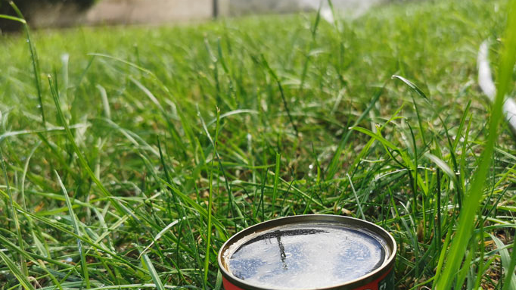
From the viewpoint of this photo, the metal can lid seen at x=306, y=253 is 30.3 cm away.
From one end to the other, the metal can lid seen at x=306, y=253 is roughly 6.8 cm.
